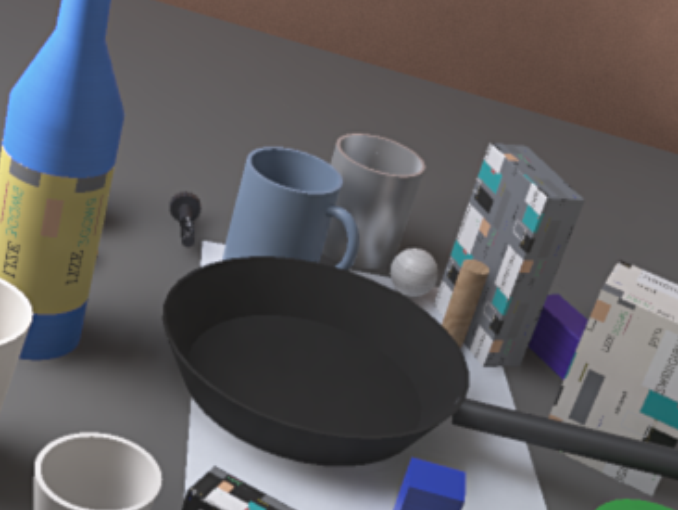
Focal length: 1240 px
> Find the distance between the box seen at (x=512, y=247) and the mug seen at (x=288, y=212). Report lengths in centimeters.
19.0 centimetres
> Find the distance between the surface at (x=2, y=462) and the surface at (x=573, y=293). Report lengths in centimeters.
62.5 centimetres
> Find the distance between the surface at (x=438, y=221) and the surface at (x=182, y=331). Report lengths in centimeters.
41.9 centimetres
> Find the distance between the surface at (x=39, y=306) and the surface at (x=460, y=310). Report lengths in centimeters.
35.7 centimetres
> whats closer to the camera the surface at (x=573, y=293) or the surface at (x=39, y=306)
the surface at (x=39, y=306)
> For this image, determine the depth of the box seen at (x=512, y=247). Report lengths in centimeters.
102.7 centimetres
